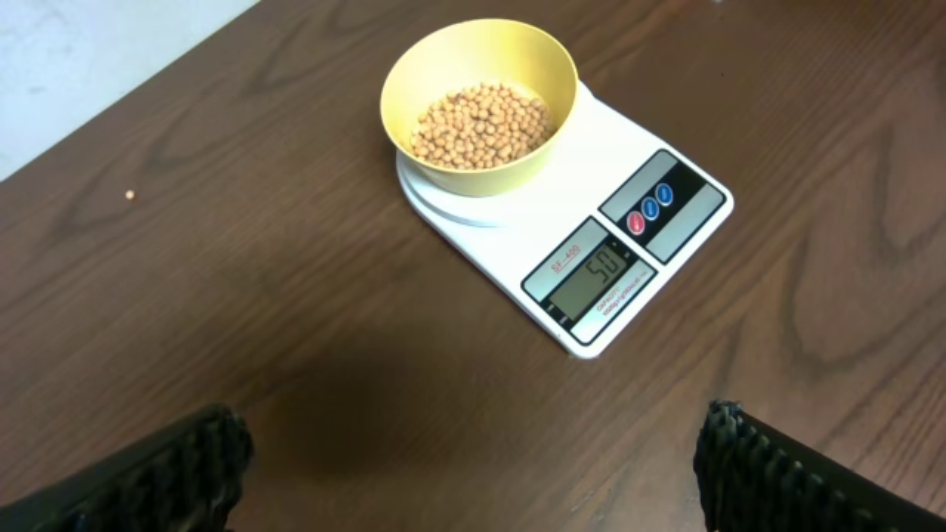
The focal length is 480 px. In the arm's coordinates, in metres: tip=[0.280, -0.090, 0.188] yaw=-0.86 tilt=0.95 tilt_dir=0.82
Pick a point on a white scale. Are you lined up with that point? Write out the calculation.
White scale: at (580, 241)
Spot straight below the gripper: (521, 488)
Offset right in the picture ≈ 0.042 m
Offset up in the picture ≈ 0.141 m
Picture right, in the arm's axes = (cos(yaw), sin(yaw)) = (cos(-0.86), sin(-0.86)) = (0.652, -0.758)
Picture up, in the arm's axes = (-sin(yaw), cos(yaw)) = (0.758, 0.652)
Move = offset right * picture right + offset up * picture up = 0.042 * (0.652, -0.758) + 0.141 * (0.758, 0.652) = (0.134, 0.060) m
Goal = tip + move = (0.280, -0.090) + (0.134, 0.060) = (0.414, -0.030) m
Distance to move = sqrt(0.134^2 + 0.060^2) = 0.147 m
Lined up (within 0.02 m)? 0.147 >= 0.02, so no
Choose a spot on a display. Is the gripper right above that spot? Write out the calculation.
Display: at (602, 268)
Spot straight below the gripper: (521, 488)
Offset right in the picture ≈ 0.055 m
Offset up in the picture ≈ 0.123 m
Picture right, in the arm's axes = (cos(yaw), sin(yaw)) = (cos(-0.86), sin(-0.86)) = (0.652, -0.758)
Picture up, in the arm's axes = (-sin(yaw), cos(yaw)) = (0.758, 0.652)
Move = offset right * picture right + offset up * picture up = 0.055 * (0.652, -0.758) + 0.123 * (0.758, 0.652) = (0.129, 0.039) m
Goal = tip + move = (0.280, -0.090) + (0.129, 0.039) = (0.409, -0.051) m
Distance to move = sqrt(0.129^2 + 0.039^2) = 0.135 m
Lined up (within 0.02 m)? 0.135 >= 0.02, so no
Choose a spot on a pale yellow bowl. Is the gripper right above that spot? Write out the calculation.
Pale yellow bowl: at (481, 50)
Spot straight below the gripper: (521, 488)
Offset right in the picture ≈ -0.015 m
Offset up in the picture ≈ 0.263 m
Picture right, in the arm's axes = (cos(yaw), sin(yaw)) = (cos(-0.86), sin(-0.86)) = (0.652, -0.758)
Picture up, in the arm's axes = (-sin(yaw), cos(yaw)) = (0.758, 0.652)
Move = offset right * picture right + offset up * picture up = -0.015 * (0.652, -0.758) + 0.263 * (0.758, 0.652) = (0.190, 0.183) m
Goal = tip + move = (0.280, -0.090) + (0.190, 0.183) = (0.470, 0.093) m
Distance to move = sqrt(0.190^2 + 0.183^2) = 0.264 m
Lined up (within 0.02 m)? 0.264 >= 0.02, so no
